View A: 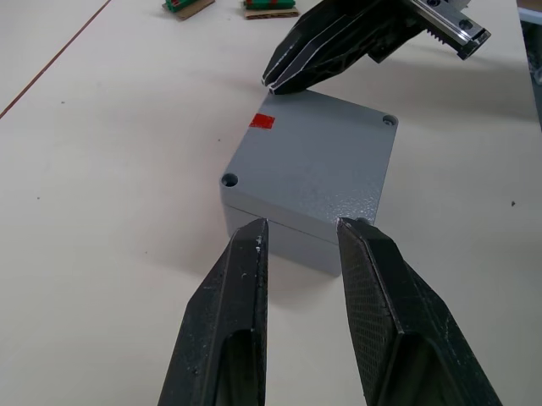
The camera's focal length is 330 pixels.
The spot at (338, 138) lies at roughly 0.160m from the camera.
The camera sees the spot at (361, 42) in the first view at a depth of 0.166m.
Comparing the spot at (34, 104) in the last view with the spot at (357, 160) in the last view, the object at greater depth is the spot at (34, 104) in the last view.
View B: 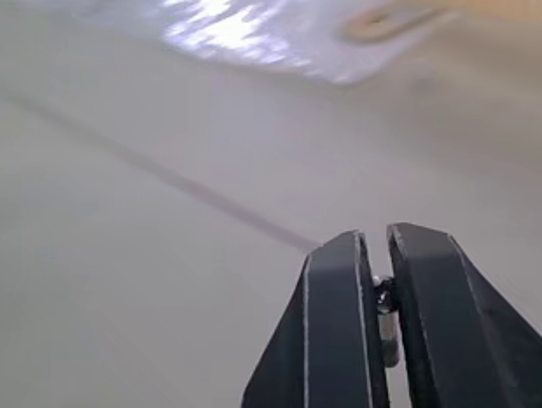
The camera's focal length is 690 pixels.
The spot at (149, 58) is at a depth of 0.501m.
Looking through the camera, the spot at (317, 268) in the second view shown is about 0.085m away.
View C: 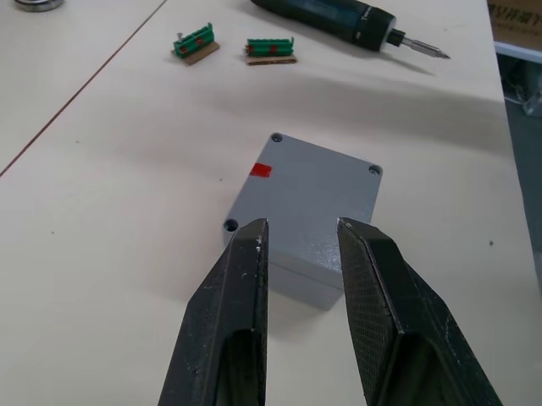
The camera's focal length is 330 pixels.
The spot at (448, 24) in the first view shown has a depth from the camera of 0.152m.
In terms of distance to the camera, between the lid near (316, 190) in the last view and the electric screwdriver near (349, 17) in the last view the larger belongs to the electric screwdriver.
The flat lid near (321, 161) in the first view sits 0.152m from the camera.
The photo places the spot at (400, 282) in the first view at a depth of 0.066m.
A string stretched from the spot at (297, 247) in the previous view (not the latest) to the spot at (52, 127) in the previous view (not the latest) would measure 0.185m.
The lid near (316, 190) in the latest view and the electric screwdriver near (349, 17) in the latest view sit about 0.250m from each other.
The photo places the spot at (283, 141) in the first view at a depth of 0.157m.
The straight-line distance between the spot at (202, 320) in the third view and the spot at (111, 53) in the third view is 0.362m.
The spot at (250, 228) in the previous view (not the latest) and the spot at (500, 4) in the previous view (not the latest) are 0.220m apart.
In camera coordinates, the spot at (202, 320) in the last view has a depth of 0.062m.
